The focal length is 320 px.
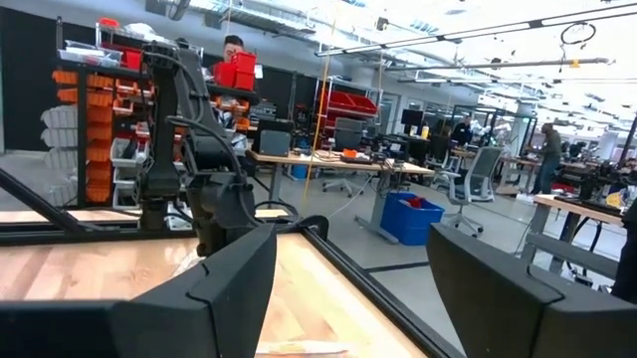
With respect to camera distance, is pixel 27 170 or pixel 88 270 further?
pixel 27 170

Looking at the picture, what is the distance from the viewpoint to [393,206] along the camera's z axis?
3196 millimetres

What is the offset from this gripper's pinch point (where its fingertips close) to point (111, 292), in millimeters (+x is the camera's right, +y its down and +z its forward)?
(-341, 159, 395)

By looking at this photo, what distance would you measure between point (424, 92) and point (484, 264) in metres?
6.11

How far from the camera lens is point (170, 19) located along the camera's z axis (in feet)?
14.97

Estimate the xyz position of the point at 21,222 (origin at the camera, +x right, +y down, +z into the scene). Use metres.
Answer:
(-0.602, 0.084, 0.640)

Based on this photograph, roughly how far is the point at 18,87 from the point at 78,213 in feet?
12.65

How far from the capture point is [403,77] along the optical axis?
5665mm

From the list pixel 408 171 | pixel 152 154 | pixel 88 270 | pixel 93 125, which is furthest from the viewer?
pixel 408 171

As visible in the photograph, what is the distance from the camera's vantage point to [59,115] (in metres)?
2.19

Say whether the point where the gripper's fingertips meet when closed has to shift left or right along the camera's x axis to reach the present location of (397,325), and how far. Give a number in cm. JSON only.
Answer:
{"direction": "right", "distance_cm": 12.2}

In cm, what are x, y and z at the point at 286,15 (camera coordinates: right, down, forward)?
(-51.2, -250.7, 483.8)

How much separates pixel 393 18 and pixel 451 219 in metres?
3.10

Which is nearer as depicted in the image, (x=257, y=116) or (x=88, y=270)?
(x=88, y=270)

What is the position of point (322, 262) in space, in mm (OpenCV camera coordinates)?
(7, 184, 728)

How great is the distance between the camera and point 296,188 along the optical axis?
13.955 feet

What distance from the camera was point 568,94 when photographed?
5072mm

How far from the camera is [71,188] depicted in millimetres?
2328

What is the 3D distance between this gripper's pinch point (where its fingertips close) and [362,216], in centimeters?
361.6

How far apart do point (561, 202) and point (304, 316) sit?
2.25 metres

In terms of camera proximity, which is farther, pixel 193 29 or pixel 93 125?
pixel 193 29

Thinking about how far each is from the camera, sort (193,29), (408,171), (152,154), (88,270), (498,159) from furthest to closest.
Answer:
1. (193,29)
2. (498,159)
3. (408,171)
4. (152,154)
5. (88,270)

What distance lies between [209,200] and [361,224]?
10.067 feet

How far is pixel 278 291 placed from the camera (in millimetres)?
586

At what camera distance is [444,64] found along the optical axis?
17.945 ft

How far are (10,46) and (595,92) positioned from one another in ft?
24.94

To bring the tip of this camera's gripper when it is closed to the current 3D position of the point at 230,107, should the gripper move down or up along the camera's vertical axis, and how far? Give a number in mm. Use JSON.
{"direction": "up", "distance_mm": 526}
